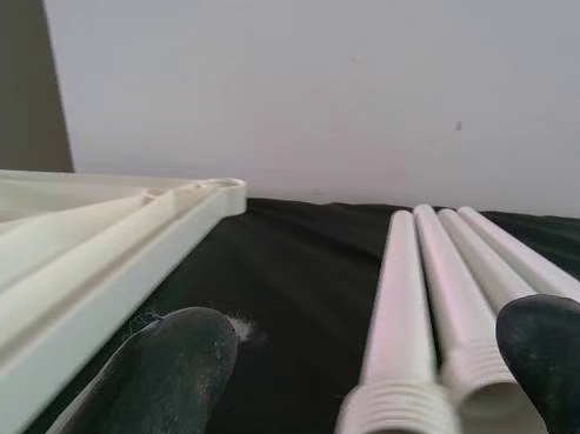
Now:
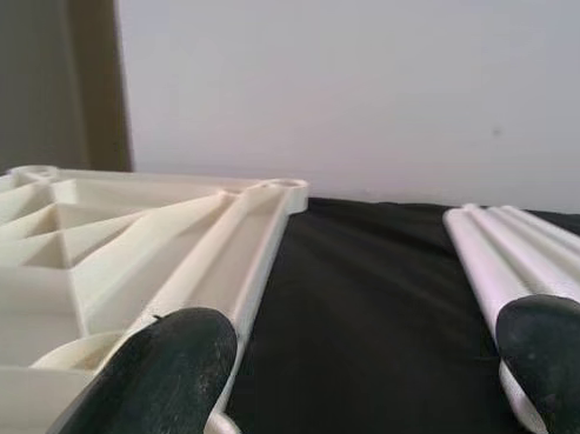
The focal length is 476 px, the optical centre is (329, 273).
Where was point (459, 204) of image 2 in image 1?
[413, 205]
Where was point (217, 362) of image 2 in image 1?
on the gripper
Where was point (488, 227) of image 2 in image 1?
[427, 229]
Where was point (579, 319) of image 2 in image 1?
on the gripper
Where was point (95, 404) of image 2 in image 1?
on the gripper
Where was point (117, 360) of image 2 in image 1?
on the gripper
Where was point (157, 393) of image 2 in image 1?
on the gripper
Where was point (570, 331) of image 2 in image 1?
on the gripper
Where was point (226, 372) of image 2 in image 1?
on the gripper
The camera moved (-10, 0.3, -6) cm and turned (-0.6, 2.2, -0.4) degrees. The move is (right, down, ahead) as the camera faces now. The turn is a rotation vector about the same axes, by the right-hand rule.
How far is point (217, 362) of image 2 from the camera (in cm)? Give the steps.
Match in image 1: it moves with the camera, so can't triangulate
Estimated depth ≈ 8.8 cm
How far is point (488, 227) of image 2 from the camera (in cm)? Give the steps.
Match in image 1: (427, 229)
Lens distortion: small
With the camera's turn undone = (427, 229) rotated by (0.6, -2.2, 0.4) degrees = (408, 225)
Shift in x = 408 − 488 = -80 px
Pixels from centre = 408 − 329 = 79 px
Depth = (focal length × move right − pixels from centre × move ahead) / shift = (476 × (-10) − 79 × (-6)) / (-80) = (-4760 − (-474)) / (-80) = -4286 / (-80) = 53.6 cm
